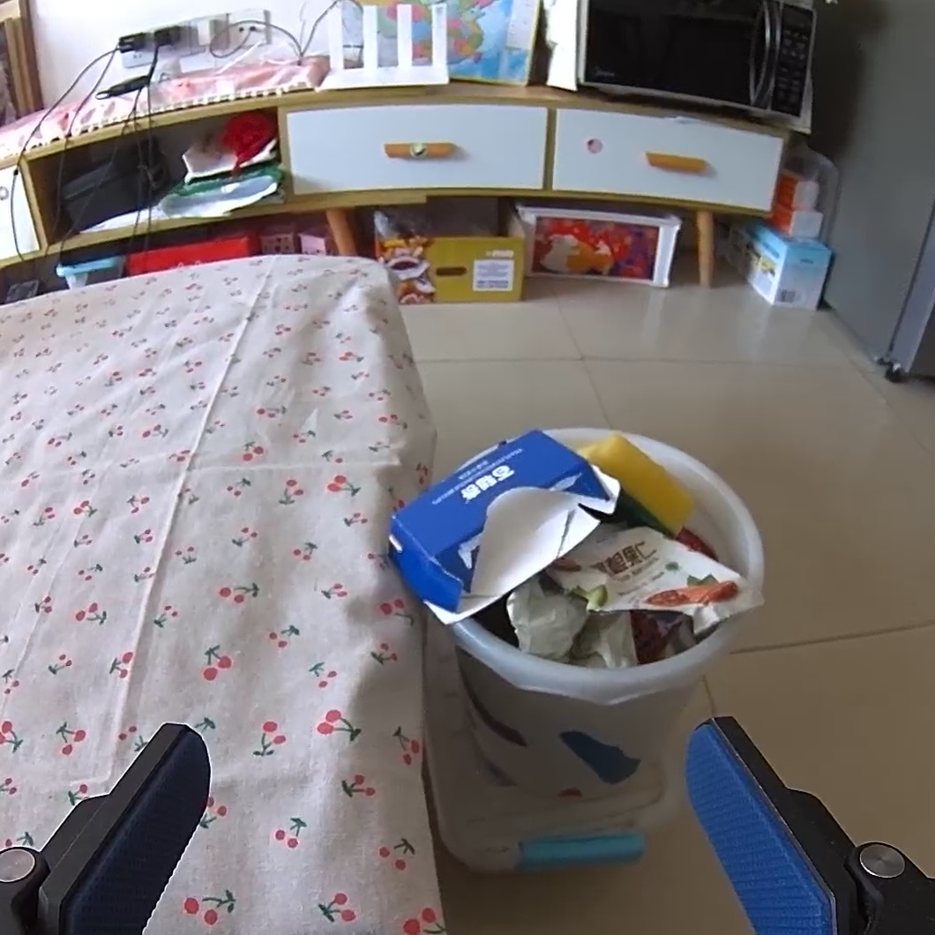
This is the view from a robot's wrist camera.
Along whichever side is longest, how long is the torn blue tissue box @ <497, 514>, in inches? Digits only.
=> 4.1
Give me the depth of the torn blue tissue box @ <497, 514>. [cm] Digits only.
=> 29.1
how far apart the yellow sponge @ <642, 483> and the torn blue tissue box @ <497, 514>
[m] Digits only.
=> 0.087
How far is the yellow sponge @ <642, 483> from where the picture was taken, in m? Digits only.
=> 0.323
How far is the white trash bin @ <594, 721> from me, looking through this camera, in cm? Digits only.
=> 32.0
